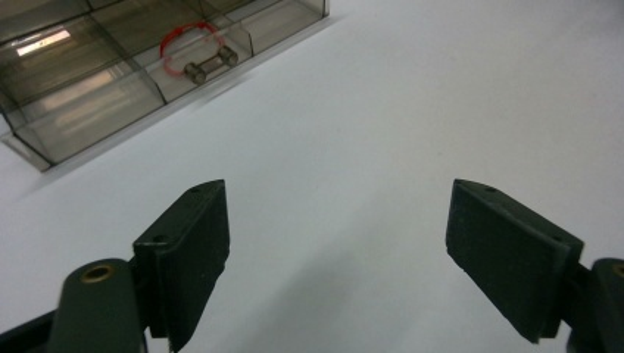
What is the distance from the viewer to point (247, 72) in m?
0.227

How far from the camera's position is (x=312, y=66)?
230mm

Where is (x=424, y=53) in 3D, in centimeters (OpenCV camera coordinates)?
(8.5, -9.3, 24.0)

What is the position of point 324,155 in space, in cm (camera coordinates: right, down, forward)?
(0.7, -1.3, 18.6)

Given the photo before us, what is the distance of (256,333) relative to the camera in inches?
5.22

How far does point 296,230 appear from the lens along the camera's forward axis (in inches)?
6.26

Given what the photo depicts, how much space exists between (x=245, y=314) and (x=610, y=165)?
21.8 centimetres

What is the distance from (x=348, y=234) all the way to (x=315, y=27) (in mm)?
181

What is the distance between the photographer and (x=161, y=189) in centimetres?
17.3

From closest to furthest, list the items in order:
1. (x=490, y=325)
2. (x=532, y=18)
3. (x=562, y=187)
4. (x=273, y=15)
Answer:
(x=490, y=325) → (x=562, y=187) → (x=273, y=15) → (x=532, y=18)

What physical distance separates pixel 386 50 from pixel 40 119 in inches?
8.65

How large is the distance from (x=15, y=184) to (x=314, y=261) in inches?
6.72

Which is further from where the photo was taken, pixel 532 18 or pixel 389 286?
pixel 532 18

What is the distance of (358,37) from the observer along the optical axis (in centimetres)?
25.1

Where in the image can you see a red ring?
(190, 44)

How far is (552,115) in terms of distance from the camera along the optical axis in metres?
0.207

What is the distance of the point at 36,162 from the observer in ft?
0.568

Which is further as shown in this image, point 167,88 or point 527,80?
point 527,80
